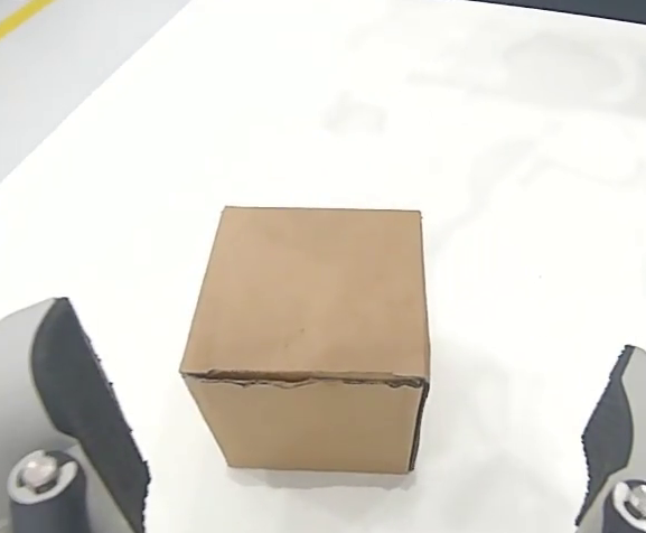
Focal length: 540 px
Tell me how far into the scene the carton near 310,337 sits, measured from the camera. 18 cm.
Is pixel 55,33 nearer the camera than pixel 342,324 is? No.
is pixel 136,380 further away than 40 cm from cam No.
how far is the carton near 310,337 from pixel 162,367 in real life 13 cm.
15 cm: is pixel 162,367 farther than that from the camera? Yes.
